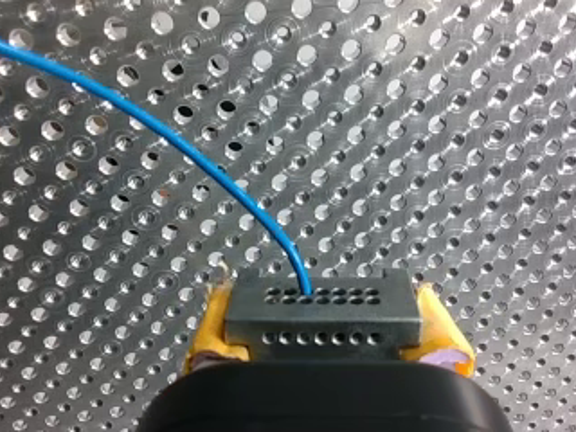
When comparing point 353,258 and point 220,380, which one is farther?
point 353,258

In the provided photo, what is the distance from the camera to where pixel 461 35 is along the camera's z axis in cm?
24.6

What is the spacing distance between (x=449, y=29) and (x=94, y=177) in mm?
180

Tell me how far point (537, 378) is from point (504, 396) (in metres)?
0.02

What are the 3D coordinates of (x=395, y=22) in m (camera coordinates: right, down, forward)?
(0.048, -0.086, 0.242)

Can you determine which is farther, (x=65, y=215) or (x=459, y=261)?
(x=459, y=261)

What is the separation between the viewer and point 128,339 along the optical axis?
0.32 m

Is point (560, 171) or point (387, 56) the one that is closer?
point (387, 56)

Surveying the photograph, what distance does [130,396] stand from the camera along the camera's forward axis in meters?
0.34

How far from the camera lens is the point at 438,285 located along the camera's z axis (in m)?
0.31

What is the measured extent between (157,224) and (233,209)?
39 millimetres

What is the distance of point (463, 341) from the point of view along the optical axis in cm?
11.8

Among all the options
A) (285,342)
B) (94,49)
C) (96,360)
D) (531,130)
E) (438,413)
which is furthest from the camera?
(96,360)

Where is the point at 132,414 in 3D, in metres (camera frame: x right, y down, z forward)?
(-0.098, 0.125, 0.345)

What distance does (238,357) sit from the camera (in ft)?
0.38

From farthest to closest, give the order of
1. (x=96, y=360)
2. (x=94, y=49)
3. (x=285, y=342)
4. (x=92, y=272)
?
1. (x=96, y=360)
2. (x=92, y=272)
3. (x=94, y=49)
4. (x=285, y=342)

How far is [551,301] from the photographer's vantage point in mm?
321

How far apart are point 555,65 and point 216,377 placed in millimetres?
240

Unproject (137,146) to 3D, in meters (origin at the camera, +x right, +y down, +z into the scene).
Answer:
(-0.071, -0.033, 0.263)

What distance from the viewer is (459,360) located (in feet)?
0.37

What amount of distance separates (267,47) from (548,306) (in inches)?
8.90

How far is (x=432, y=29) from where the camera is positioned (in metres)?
0.24

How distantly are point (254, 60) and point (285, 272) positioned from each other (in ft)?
0.38
